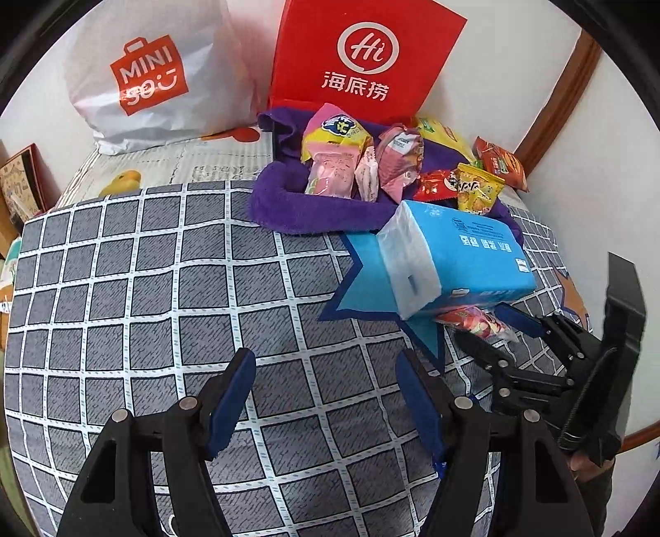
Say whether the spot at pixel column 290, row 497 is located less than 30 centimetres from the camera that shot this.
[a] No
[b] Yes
b
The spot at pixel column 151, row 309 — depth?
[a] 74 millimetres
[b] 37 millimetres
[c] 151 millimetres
c
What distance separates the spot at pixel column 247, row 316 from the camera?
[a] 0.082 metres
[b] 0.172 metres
b
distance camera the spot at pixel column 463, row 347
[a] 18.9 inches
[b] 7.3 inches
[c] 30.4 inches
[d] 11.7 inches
b
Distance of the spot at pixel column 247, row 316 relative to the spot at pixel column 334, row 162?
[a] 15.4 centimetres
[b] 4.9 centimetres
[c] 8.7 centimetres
a
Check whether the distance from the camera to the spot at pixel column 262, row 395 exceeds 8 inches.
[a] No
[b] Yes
a
